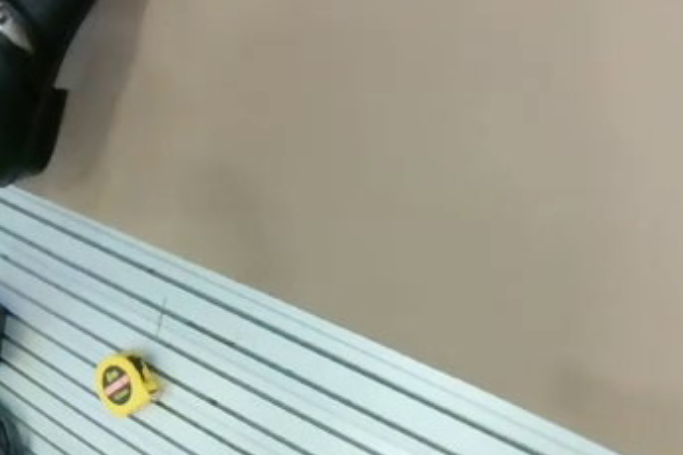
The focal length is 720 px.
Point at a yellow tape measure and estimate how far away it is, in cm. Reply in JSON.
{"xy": [125, 382], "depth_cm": 67.8}
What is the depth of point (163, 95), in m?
0.450
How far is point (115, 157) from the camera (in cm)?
48.1
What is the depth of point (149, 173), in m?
0.468
